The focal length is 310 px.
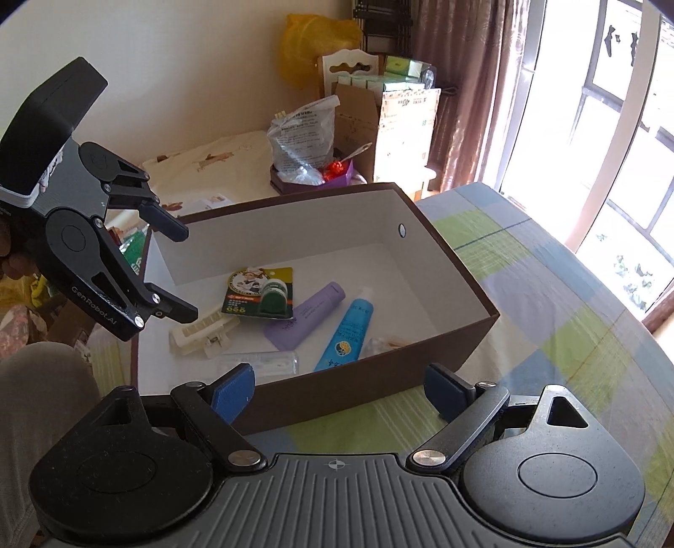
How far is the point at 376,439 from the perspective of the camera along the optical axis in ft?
1.02

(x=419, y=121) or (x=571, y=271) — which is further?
(x=419, y=121)

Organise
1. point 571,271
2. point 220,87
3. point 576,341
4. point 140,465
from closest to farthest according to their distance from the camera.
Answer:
point 140,465 < point 576,341 < point 571,271 < point 220,87

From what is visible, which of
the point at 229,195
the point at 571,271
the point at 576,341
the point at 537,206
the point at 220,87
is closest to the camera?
the point at 576,341

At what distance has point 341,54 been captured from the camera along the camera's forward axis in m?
1.14

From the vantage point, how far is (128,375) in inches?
13.15

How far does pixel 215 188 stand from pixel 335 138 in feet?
1.77

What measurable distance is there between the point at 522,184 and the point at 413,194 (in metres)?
0.83

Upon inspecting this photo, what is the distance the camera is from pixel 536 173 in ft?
4.93

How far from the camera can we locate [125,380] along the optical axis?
1.080ft

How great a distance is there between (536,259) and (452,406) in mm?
537

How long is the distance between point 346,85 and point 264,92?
59.9 centimetres

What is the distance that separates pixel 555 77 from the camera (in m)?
1.09

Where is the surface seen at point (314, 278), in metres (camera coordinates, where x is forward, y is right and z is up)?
(0.455, -0.032, 0.019)

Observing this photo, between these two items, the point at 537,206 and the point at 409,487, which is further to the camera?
the point at 537,206

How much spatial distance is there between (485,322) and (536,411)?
22.3 cm

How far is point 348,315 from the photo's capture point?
1.287 ft

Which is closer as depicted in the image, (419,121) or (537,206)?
(419,121)

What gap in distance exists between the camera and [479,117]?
1264mm

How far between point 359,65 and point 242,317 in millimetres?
1399

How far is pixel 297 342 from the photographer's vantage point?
38.0cm

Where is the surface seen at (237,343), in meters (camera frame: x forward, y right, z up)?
(0.379, -0.125, -0.065)

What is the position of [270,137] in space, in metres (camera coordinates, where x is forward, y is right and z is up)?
(1.059, -0.248, 0.575)
